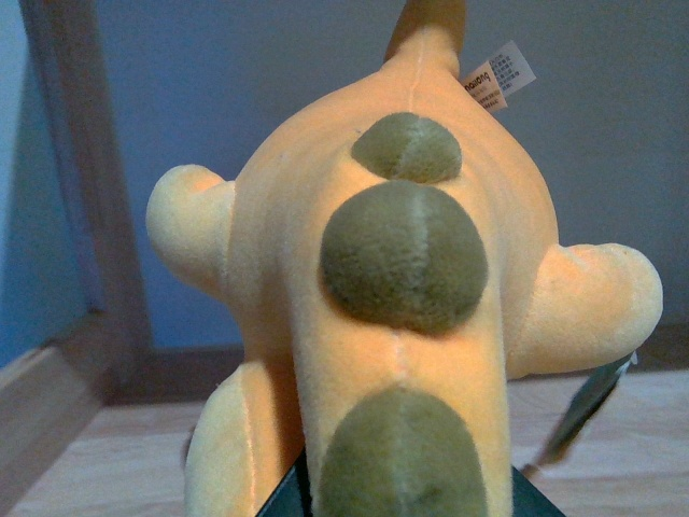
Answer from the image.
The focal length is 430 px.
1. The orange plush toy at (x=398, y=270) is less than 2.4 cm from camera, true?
No.
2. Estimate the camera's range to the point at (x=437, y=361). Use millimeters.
60 mm.
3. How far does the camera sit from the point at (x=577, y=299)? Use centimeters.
12.5 cm.
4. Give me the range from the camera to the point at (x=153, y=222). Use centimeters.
14.5 cm.
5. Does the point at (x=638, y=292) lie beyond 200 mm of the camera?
No.
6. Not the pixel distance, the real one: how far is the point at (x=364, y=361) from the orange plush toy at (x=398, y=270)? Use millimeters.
14 mm.
